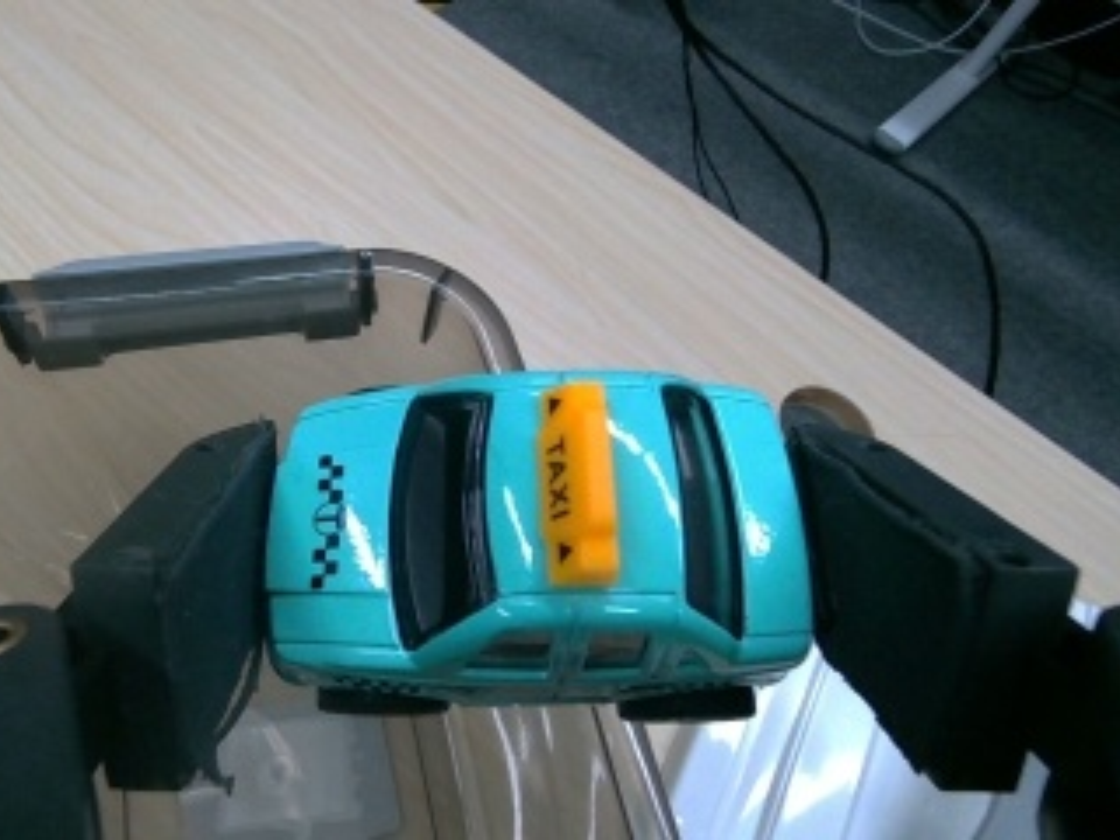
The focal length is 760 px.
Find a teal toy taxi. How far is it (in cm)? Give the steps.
Location: (540, 540)
Opposite edges: (271, 546), (803, 546)
Apparent span = 803 - 271 = 532 px
True span ≈ 5.8 cm
Depth = focal length * true span / apparent span = 760 * 5.8 / 532 = 8.3 cm
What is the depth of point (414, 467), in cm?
8.4
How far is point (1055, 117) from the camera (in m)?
1.611
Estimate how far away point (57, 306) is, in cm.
19.4
